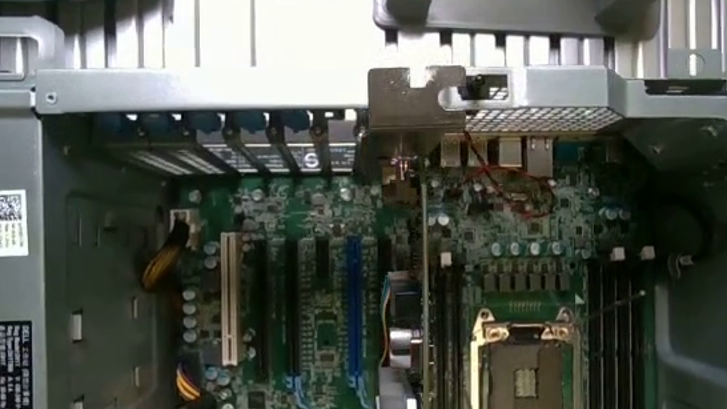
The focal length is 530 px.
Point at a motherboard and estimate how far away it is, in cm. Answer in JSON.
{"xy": [293, 267], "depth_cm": 34.8}
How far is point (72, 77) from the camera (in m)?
0.198
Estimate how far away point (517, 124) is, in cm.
30.3
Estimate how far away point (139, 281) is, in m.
0.300
